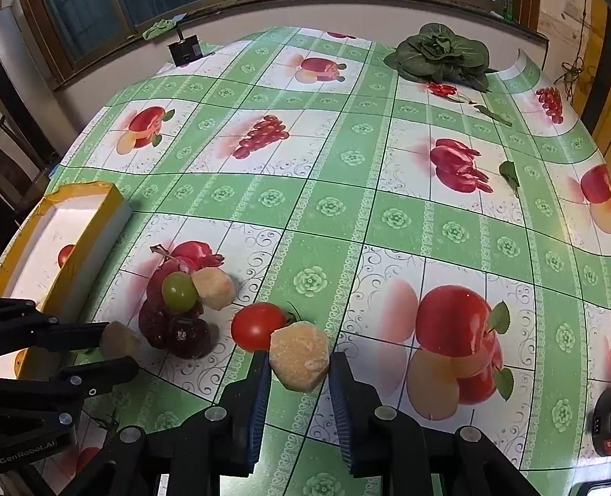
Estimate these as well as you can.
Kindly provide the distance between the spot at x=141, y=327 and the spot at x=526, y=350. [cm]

Approximately 27.9 centimeters

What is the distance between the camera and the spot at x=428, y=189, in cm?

Approximately 23.2 centimeters

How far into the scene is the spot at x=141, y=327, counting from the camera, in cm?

Approximately 18.5 centimeters

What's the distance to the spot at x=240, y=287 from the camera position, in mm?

Approximately 197 millimeters

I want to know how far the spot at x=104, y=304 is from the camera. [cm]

Approximately 20.2 centimeters

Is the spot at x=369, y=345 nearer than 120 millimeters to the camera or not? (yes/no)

No

